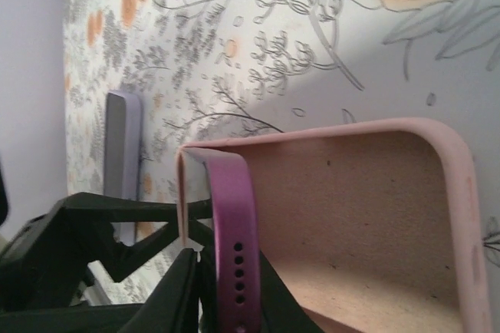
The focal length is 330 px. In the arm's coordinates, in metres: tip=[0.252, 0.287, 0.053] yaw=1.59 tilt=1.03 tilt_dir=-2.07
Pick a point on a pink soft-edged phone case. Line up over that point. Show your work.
Pink soft-edged phone case: at (364, 186)
Spot straight below the gripper: (331, 243)
Offset right in the image ≈ 0.015 m
Offset up in the image ≈ 0.022 m
Image right, in the arm's axes = (cos(yaw), sin(yaw)) = (cos(1.59), sin(1.59)) = (-0.019, 1.000)
Image up, in the arm's axes = (-sin(yaw), cos(yaw)) = (-1.000, -0.019)
Move = offset right × image right + offset up × image up = 0.015 × (-0.019, 1.000) + 0.022 × (-1.000, -0.019) = (-0.022, 0.015) m
New position = tip + move = (0.252, 0.287) + (-0.022, 0.015) = (0.230, 0.302) m
Distance to move = √((-0.022)² + 0.015²) = 0.027 m
Lined up already (within 0.02 m)? 0.027 ≥ 0.02, so no
